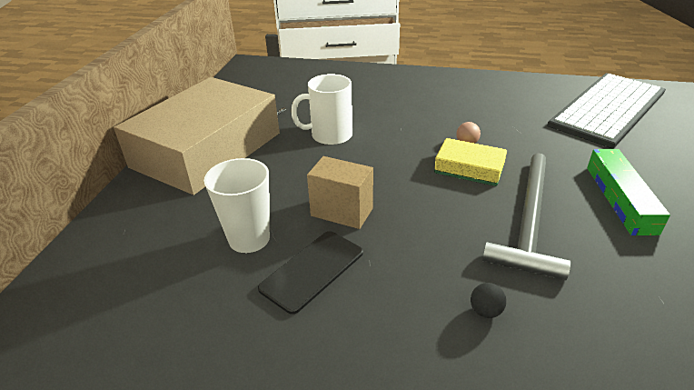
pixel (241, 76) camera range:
1.196 m.
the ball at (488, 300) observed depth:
0.581 m.
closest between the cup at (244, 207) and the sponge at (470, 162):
The cup.
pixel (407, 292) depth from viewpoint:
0.643 m.
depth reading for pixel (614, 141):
0.900 m.
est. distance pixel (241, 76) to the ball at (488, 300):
0.853 m.
